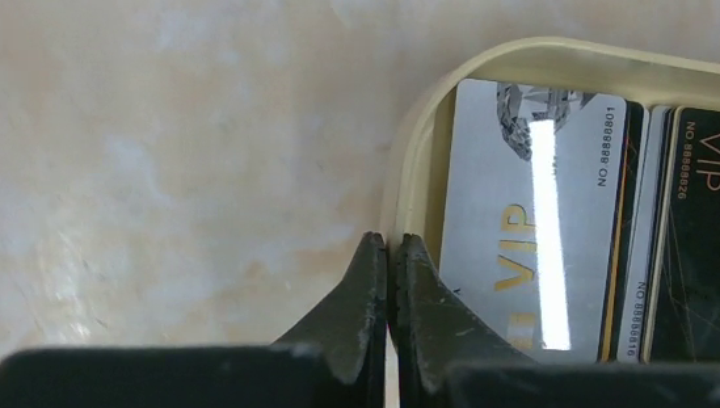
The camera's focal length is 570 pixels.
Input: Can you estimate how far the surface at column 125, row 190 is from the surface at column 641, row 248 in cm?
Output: 16.4 cm.
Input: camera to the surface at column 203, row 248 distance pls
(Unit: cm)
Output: 18.7 cm.
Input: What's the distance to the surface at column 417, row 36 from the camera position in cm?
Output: 18.7 cm.
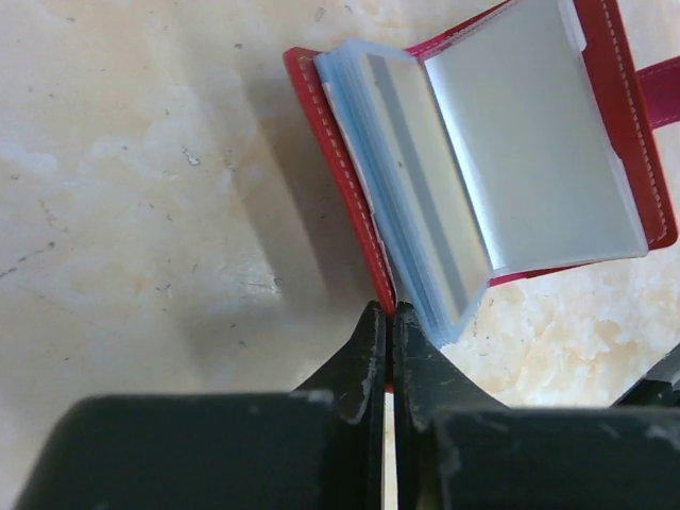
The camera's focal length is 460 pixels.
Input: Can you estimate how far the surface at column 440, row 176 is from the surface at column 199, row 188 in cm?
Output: 7.7 cm.
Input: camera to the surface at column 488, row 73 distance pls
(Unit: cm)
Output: 15.2 cm.
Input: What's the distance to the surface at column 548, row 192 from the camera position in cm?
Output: 15.1 cm.
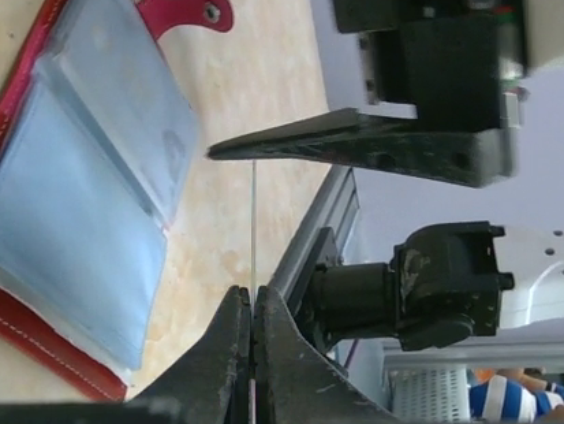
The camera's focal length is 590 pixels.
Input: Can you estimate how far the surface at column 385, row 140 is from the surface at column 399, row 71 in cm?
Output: 5.3 cm.
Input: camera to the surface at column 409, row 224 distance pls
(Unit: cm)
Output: 80.8 cm.
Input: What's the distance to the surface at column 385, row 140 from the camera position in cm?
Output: 23.9 cm.
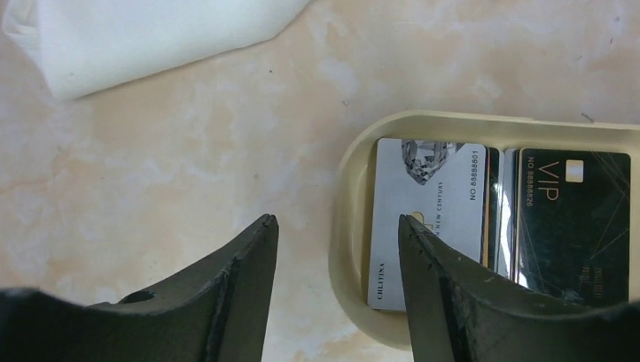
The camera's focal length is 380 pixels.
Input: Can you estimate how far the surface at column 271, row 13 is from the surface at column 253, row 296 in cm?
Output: 15.4 cm.
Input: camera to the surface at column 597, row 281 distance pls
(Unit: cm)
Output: 18.1 cm.
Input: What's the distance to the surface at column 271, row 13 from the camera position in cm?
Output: 20.0 cm.
